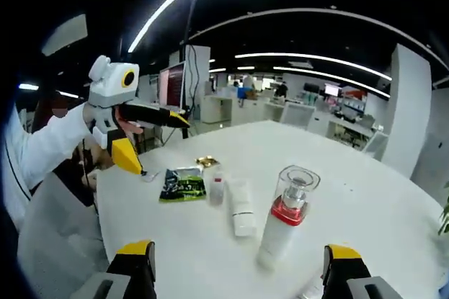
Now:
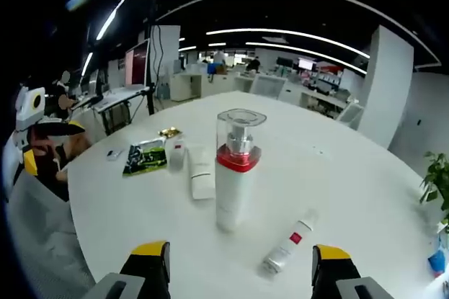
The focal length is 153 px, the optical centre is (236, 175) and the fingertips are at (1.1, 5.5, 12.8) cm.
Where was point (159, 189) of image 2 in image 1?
[198, 221]
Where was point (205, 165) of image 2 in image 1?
[247, 203]
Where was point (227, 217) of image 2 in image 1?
[270, 258]
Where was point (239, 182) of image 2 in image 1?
[289, 233]
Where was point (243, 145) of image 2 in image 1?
[296, 203]
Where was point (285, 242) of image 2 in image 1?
[316, 280]
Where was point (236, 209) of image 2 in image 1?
[280, 253]
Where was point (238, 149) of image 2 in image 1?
[292, 205]
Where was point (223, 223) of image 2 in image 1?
[265, 262]
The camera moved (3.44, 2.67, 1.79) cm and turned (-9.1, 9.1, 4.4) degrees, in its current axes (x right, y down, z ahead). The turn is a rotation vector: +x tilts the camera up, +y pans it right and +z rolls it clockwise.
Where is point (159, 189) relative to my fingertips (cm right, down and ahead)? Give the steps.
Match in image 1: (198, 221)
Lens distortion: too large to triangulate
Depth by eye ≈ 27.2 cm
Right of the camera ≈ -15.0 cm
Down from the camera ≈ 2.8 cm
Offset = (right, down, depth) - fingertips = (-15.0, 2.8, 27.2) - (1.1, 5.5, 12.8) = (-16.1, -2.7, 14.4) cm
Between the fingers? no
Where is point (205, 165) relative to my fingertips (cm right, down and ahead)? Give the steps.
Match in image 1: (247, 203)
Lens distortion: small
With the camera's turn undone = (247, 203) rotated by (9.1, -9.1, -4.4) degrees = (224, 178)
Disparity in x = 224 - 205 = 19 px
Pixels from centre = 224 - 236 = -12 px
Depth = (focal length · move right - pixels from centre · move ahead) / disparity = (153 · 3.44 - (-12) · 1.79) / 19 = (526.32 - (-21.48)) / 19 = 547.8 / 19 = 28.8 cm
Right of the camera = (x - centre x) · depth / focal length = (205 - 236) · 28.8 / 153 = -5.8 cm
Down from the camera = (y - centre y) · depth / focal length = (165 - 175) · 28.8 / 153 = -1.9 cm
Offset = (right, down, depth) - fingertips = (-5.8, -1.9, 28.8) - (1.1, 5.5, 12.8) = (-6.9, -7.4, 16.0) cm
Between the fingers? no
